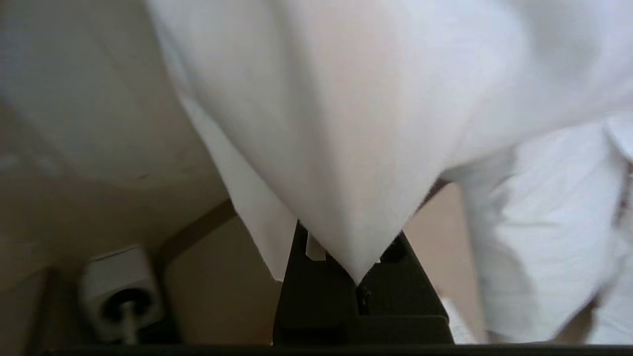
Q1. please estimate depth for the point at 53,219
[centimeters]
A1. The range from the camera to the point at 53,219 is 57.2 centimeters.

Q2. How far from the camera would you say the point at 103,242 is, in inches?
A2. The depth of the point at 103,242 is 24.7 inches.

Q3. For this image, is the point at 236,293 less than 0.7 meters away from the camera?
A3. yes

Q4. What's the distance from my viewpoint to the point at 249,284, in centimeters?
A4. In this image, the depth of the point at 249,284 is roughly 49.7 centimeters.

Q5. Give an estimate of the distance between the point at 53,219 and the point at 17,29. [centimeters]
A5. Measured in 3D, the distance from the point at 53,219 to the point at 17,29 is 31.5 centimeters.

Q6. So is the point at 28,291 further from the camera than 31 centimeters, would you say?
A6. yes

